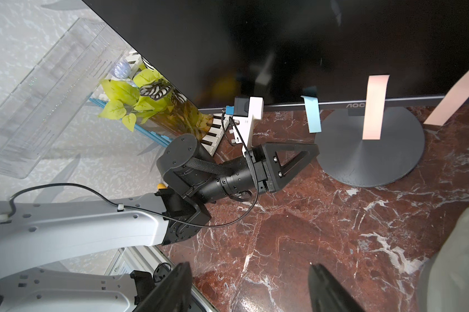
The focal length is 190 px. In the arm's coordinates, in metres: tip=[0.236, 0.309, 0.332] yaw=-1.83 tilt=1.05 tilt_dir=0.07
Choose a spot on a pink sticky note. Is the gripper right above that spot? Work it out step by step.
Pink sticky note: at (377, 83)
Where the gripper would land: (334, 274)
Error right in the image: about 0.110 m
Error up in the image: about 0.182 m
Image right, in the arm's axes = (cos(yaw), sin(yaw)) = (cos(-1.83), sin(-1.83)) = (-0.256, -0.967)
Image up, in the arm's axes = (-sin(yaw), cos(yaw)) = (0.967, -0.256)
Move = error right * image right + error up * image up = 0.110 * (-0.256, -0.967) + 0.182 * (0.967, -0.256) = (0.148, -0.153) m
New position = tip + move = (0.236, 0.309) + (0.148, -0.153) = (0.384, 0.156) m
Length of the move = sqrt(0.148^2 + (-0.153)^2) = 0.213 m
Lined up (within 0.02 m)? 0.213 >= 0.02, so no
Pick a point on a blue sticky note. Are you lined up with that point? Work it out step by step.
Blue sticky note: at (310, 101)
Where the gripper would land: (334, 274)
Error right in the image: about 0.033 m (measured parallel to the ground, though from here the point appears left of the landing spot)
Error up in the image: about 0.211 m
Image right, in the arm's axes = (cos(yaw), sin(yaw)) = (cos(-1.83), sin(-1.83)) = (-0.256, -0.967)
Image up, in the arm's axes = (-sin(yaw), cos(yaw)) = (0.967, -0.256)
Move = error right * image right + error up * image up = 0.033 * (-0.256, -0.967) + 0.211 * (0.967, -0.256) = (0.196, -0.086) m
New position = tip + move = (0.236, 0.309) + (0.196, -0.086) = (0.432, 0.223) m
Length of the move = sqrt(0.196^2 + (-0.086)^2) = 0.214 m
Lined up (within 0.02 m)? 0.214 >= 0.02, so no
